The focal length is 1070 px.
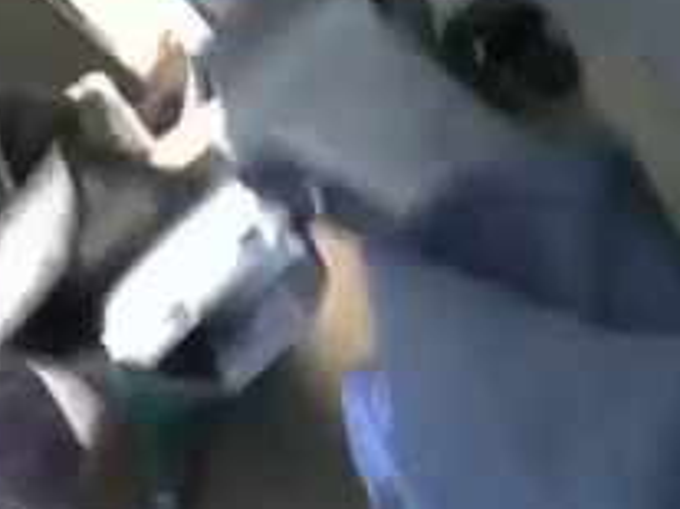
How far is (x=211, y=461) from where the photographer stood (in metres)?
0.42

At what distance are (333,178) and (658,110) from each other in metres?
0.04

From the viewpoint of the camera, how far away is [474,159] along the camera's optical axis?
123 mm

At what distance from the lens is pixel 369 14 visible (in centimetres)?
13.5

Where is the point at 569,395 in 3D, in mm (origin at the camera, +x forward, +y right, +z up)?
(99, 21, -13)

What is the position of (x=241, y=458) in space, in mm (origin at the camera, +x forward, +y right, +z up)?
(411, -39, -80)

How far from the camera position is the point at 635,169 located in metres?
0.11

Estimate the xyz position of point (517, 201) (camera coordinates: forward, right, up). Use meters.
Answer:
(0.116, 0.019, 0.005)

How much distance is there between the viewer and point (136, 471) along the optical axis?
41.2 cm

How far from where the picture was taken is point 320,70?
134 mm

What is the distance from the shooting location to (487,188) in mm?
118

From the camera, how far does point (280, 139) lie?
0.13 metres

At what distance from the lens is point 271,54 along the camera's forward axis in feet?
0.45
